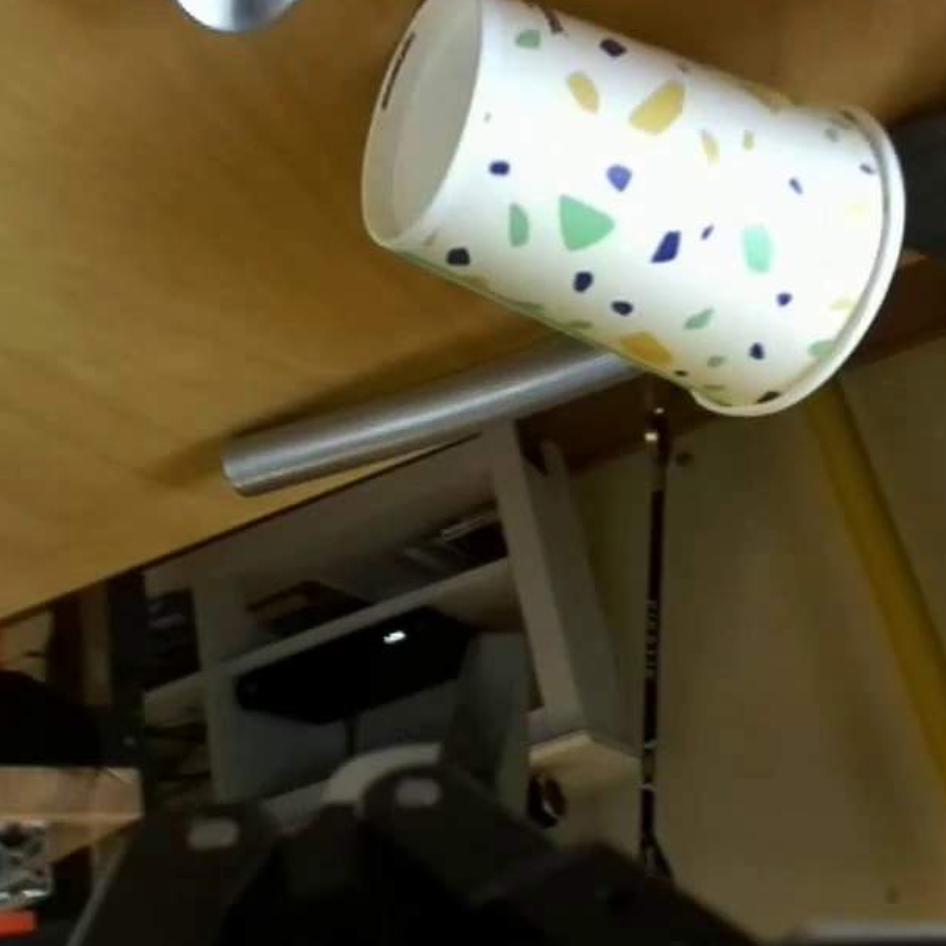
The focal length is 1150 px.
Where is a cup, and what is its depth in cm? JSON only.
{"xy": [748, 206], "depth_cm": 24.9}
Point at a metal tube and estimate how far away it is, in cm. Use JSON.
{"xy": [297, 451], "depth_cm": 39.7}
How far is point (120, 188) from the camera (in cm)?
29.1
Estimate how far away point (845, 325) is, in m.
0.267
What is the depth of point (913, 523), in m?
1.975
